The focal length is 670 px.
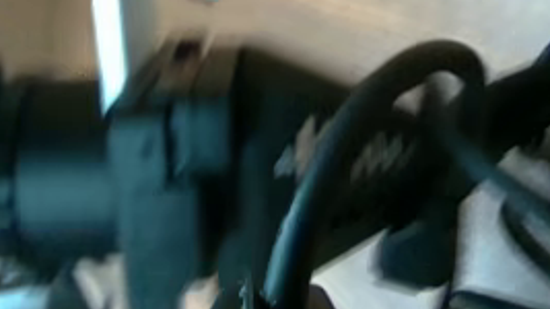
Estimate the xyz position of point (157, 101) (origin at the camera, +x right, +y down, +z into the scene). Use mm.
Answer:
(-28, -13, 157)

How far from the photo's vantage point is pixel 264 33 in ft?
1.348

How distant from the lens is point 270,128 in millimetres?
174

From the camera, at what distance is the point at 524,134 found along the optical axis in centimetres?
20.9

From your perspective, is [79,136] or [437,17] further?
[437,17]

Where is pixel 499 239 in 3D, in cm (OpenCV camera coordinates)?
(9.0, 3.3, 27.2)

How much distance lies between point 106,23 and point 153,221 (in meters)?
0.050

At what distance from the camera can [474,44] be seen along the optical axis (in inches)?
10.73

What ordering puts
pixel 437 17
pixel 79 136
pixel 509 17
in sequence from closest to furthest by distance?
pixel 79 136 → pixel 509 17 → pixel 437 17

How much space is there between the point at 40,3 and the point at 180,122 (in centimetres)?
75.8

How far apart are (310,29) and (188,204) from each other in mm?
230

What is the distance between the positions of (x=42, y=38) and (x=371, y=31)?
643mm

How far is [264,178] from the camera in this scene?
0.175m

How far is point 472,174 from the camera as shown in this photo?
19.5 cm

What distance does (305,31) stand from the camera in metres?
0.374

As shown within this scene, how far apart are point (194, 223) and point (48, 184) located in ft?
0.149

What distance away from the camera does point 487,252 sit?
0.279 meters

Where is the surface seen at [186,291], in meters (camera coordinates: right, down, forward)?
(-0.021, 0.032, 0.166)

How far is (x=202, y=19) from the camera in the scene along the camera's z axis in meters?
0.483

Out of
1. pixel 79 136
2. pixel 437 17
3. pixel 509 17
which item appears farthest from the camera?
pixel 437 17

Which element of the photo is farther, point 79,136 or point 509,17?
point 509,17

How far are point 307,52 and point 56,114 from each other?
21.2cm
